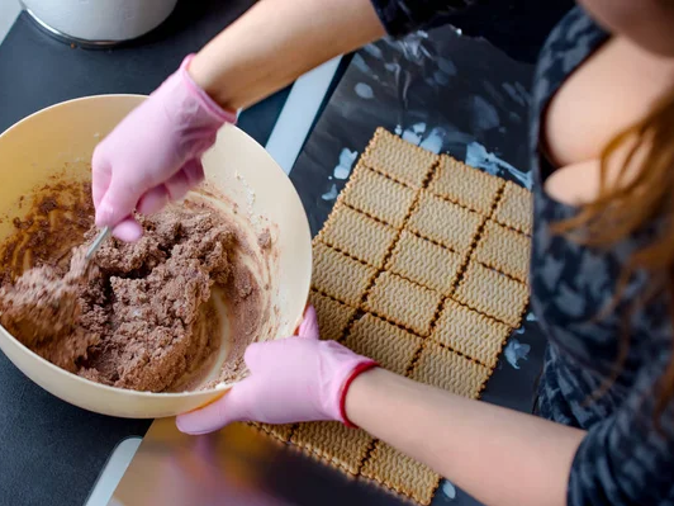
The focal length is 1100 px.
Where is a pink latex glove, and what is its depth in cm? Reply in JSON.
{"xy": [286, 383], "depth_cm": 83.8}
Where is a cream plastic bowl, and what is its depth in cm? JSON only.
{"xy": [72, 154], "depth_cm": 92.3}
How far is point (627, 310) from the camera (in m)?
0.641
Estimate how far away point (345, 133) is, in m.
1.067
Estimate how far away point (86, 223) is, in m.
0.958
